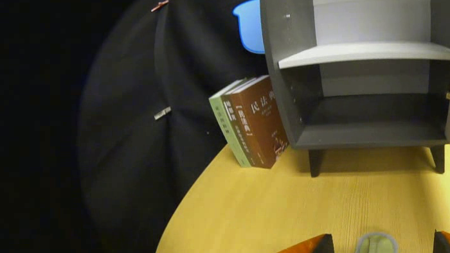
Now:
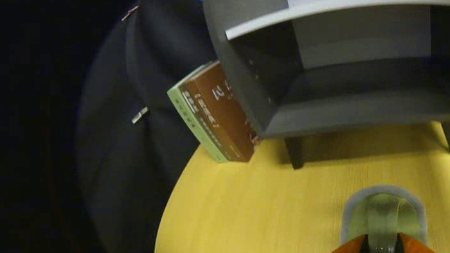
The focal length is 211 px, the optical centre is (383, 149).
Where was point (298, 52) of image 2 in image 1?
[321, 82]
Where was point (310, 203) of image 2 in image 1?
[324, 203]
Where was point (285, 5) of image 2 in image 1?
[315, 41]
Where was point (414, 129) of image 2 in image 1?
[410, 151]
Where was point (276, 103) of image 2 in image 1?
[304, 122]
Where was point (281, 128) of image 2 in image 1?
[310, 142]
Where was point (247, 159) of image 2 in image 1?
[269, 166]
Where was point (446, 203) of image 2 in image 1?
[431, 208]
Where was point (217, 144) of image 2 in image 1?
[245, 150]
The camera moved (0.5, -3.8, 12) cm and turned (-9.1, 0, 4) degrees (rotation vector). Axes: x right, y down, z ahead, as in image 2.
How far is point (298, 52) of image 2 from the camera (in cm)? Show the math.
In image 1: (321, 82)
Lens distortion: too large to triangulate
Depth by eye ≈ 51.3 cm
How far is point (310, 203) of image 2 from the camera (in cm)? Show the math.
In image 1: (324, 203)
Lens distortion: too large to triangulate
Depth by eye ≈ 37.9 cm
